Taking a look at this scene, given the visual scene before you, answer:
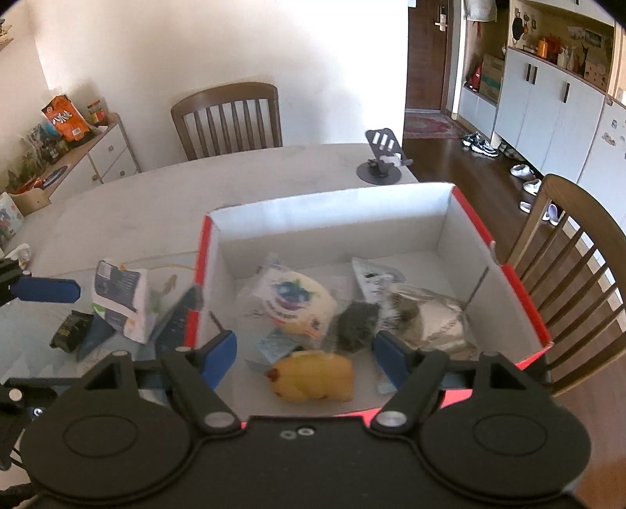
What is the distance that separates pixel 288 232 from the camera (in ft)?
1.058

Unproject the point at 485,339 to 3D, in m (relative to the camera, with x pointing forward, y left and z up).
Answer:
(0.258, -0.189, -0.076)

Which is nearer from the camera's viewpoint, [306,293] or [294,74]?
[306,293]

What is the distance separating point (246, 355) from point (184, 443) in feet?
0.861

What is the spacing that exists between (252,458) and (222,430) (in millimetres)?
10

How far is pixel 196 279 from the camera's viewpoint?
0.774 ft

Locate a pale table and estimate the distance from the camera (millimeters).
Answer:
[129,204], 524 millimeters

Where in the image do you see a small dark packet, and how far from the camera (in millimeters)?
(71, 331), 296 millimeters

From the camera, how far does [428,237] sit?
13.80 inches

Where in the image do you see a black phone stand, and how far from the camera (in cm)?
(382, 165), 44.5 cm

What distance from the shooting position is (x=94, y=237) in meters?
0.471

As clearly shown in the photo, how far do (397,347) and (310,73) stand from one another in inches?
47.61

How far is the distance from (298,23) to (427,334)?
1157 mm

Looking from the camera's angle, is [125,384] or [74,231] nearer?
[125,384]

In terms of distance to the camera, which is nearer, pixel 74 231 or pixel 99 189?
pixel 74 231

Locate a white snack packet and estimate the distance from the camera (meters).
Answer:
(121, 302), 0.303 meters

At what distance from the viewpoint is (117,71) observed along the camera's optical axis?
830mm

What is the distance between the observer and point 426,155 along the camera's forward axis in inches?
78.18

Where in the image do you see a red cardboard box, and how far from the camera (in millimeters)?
(520,290), 199 millimeters

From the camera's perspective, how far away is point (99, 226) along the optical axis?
490 millimetres

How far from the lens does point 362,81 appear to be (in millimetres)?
1029

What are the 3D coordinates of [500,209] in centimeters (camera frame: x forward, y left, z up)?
(154.9, -125.4, 37.1)
